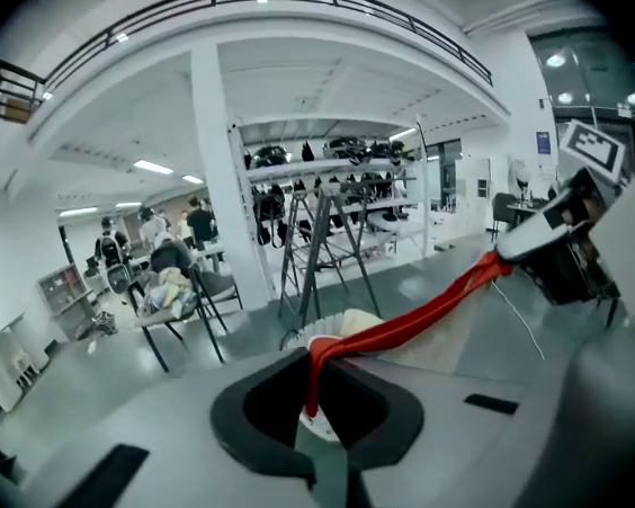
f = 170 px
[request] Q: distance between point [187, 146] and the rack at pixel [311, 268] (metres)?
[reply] That's roughly 3.988 metres.
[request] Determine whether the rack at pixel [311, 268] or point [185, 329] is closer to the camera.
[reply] The rack at pixel [311, 268] is closer.
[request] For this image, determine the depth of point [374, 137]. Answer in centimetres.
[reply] Depth: 203.2 centimetres.
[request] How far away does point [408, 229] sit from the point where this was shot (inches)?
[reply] It's about 76.8 inches away.
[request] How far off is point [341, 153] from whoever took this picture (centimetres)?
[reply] Close to 148.4 centimetres.
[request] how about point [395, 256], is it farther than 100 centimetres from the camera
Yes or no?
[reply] Yes
